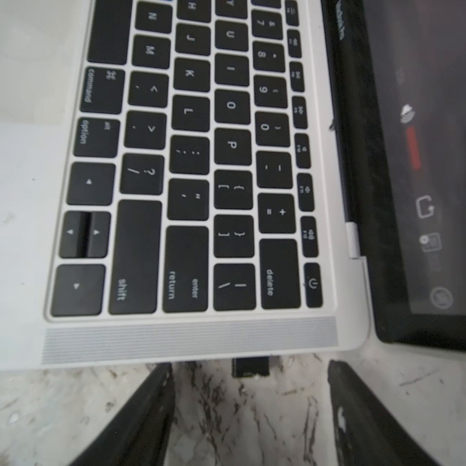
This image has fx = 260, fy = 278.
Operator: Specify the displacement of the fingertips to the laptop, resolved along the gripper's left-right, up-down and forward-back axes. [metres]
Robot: Roughly 0.036m left, 0.058m up and 0.040m forward.
